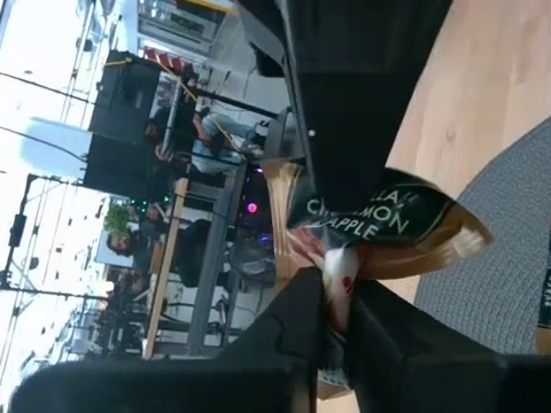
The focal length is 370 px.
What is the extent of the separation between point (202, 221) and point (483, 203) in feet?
8.571

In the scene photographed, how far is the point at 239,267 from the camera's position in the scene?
1.883m

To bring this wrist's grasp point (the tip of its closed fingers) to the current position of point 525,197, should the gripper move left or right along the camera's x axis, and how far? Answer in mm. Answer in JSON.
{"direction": "right", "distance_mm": 156}

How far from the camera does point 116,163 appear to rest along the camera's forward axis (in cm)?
279.4

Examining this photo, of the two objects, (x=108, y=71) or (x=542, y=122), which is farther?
(x=108, y=71)

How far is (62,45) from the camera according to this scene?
9.941 ft

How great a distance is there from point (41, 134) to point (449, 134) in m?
3.290

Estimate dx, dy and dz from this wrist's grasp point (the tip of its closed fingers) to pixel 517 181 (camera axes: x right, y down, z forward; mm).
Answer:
(155, -38, 144)

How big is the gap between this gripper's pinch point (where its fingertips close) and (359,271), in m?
0.023

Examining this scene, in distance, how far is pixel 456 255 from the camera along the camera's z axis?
0.088 meters

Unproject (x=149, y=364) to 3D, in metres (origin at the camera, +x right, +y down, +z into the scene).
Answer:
(-0.012, 0.015, 0.035)

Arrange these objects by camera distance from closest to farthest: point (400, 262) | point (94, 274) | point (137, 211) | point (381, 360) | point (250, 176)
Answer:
point (381, 360), point (400, 262), point (250, 176), point (137, 211), point (94, 274)

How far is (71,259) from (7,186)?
728 millimetres

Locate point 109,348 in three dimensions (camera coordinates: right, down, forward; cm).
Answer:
(-141.0, 120.9, 319.1)

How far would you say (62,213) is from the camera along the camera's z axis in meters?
3.034

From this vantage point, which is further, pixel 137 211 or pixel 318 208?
pixel 137 211

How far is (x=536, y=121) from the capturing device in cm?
25.0

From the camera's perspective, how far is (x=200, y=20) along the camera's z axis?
3.769 m

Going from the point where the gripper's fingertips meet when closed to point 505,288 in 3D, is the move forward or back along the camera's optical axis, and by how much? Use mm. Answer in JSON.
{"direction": "forward", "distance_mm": 135}

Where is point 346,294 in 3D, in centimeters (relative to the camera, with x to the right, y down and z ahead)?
(1.7, 2.1, 8.7)

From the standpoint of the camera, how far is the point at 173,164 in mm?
2848

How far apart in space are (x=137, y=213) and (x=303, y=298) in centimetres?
298.1

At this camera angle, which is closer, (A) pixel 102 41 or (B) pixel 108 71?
(B) pixel 108 71

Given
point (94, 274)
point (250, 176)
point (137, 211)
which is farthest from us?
point (94, 274)

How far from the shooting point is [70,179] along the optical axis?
9.911 ft

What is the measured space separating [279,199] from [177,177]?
2.871 metres

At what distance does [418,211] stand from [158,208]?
294.4cm
